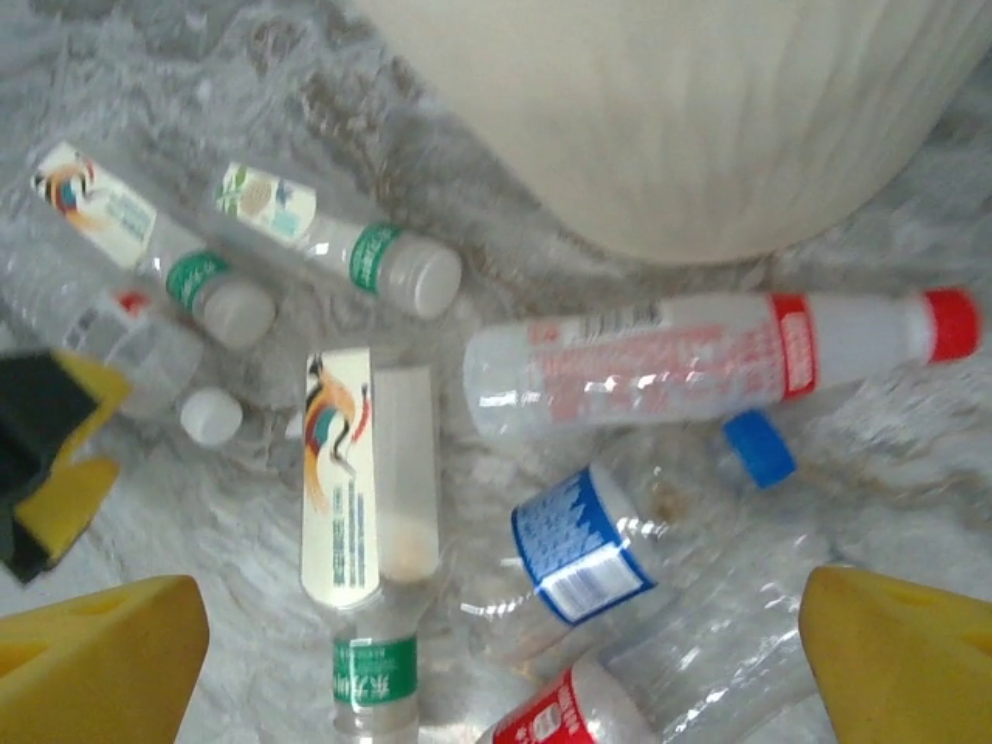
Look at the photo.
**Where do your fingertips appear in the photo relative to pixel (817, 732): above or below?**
In the photo, the fingertips are above pixel (817, 732).

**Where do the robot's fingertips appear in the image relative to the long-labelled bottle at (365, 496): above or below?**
The robot's fingertips appear below the long-labelled bottle at (365, 496) in the image.

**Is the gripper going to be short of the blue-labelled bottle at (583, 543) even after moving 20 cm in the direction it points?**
no

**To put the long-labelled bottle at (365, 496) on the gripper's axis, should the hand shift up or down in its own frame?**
It's down in the gripper's frame.

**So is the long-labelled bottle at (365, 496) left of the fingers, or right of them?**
Easy: left.

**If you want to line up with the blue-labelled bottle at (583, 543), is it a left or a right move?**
Right, as far as I can tell.

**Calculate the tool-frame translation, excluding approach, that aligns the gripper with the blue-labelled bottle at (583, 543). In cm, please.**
Go 3.3 cm right and 9.1 cm down.

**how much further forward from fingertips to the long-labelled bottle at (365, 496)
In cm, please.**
15.7 cm forward.

